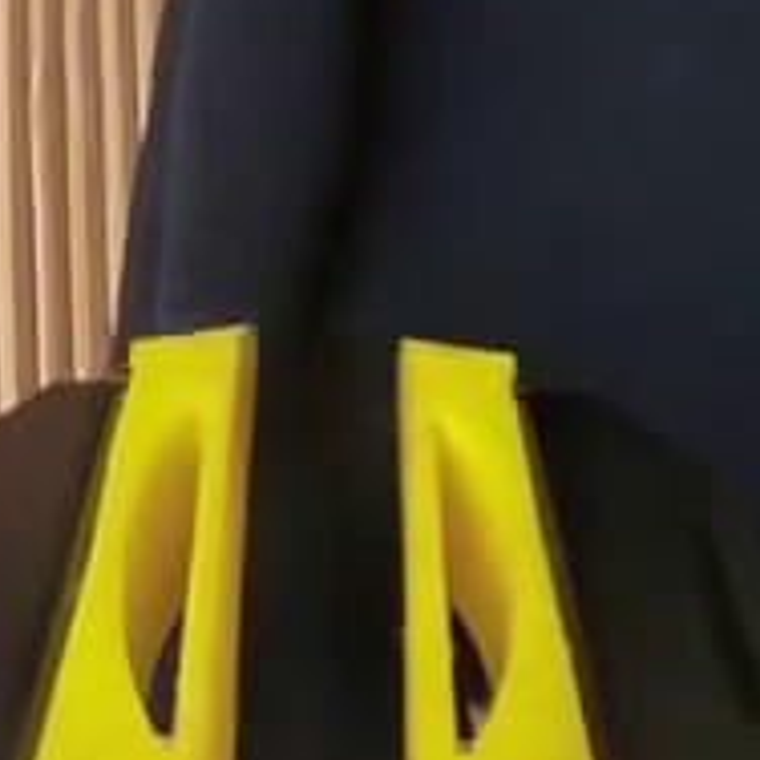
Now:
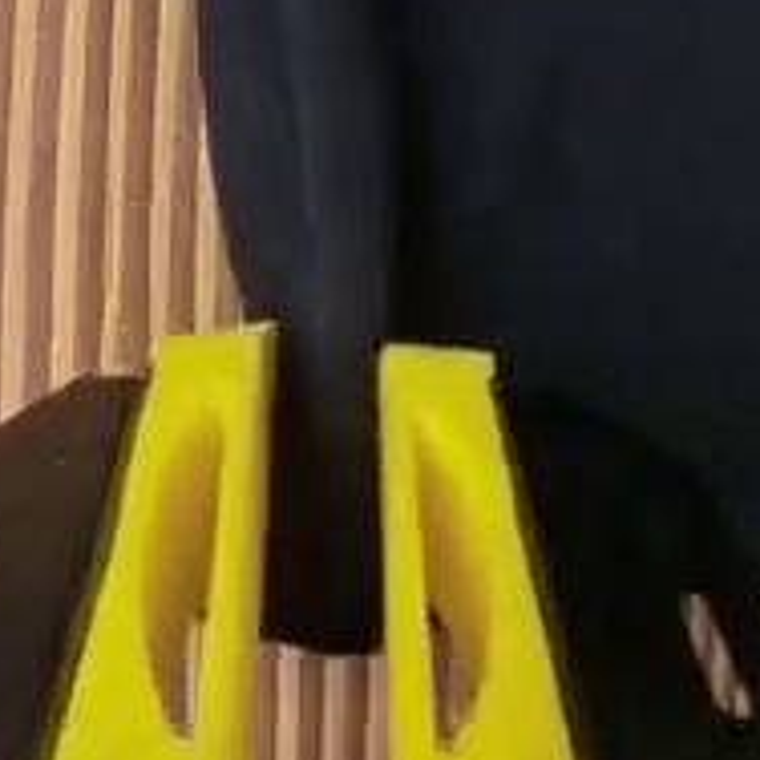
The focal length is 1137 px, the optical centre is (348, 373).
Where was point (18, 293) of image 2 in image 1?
out of view
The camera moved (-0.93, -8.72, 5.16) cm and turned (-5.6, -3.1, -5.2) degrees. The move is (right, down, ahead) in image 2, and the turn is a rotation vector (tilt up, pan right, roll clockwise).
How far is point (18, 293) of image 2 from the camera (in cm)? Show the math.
In image 1: out of view, so can't triangulate
Depth ~ 19.0 cm
